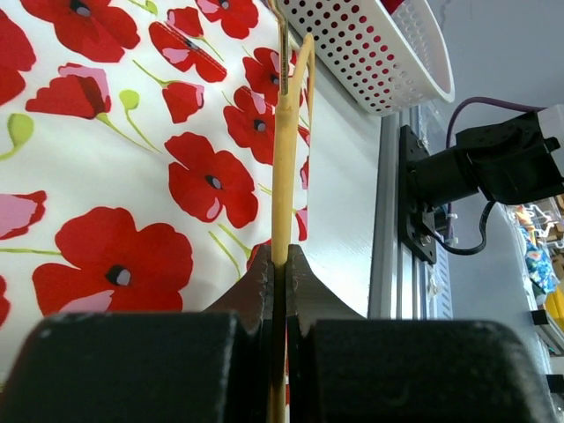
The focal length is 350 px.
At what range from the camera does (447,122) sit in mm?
695

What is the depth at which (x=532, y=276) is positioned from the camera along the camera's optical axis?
1.114m

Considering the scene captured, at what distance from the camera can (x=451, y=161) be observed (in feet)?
1.282

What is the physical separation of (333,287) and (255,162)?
0.113m

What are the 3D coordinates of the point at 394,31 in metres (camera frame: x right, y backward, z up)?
(0.100, -0.315, 0.169)

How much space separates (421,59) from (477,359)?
0.531 meters

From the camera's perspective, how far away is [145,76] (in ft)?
0.665

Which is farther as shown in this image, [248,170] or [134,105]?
[248,170]

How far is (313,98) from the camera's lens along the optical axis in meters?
0.342

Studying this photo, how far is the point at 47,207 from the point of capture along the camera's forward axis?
14.6cm

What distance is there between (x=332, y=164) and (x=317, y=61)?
0.432 ft

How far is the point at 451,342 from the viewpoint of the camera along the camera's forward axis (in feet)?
0.109

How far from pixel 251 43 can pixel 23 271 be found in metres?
0.241

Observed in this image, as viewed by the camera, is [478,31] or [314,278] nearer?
[314,278]

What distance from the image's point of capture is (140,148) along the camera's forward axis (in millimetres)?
187

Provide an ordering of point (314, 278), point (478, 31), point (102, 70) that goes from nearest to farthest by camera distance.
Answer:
point (314, 278) → point (102, 70) → point (478, 31)

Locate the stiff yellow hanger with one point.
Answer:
(284, 176)

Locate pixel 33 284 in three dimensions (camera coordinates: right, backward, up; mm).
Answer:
(-100, -134, -28)
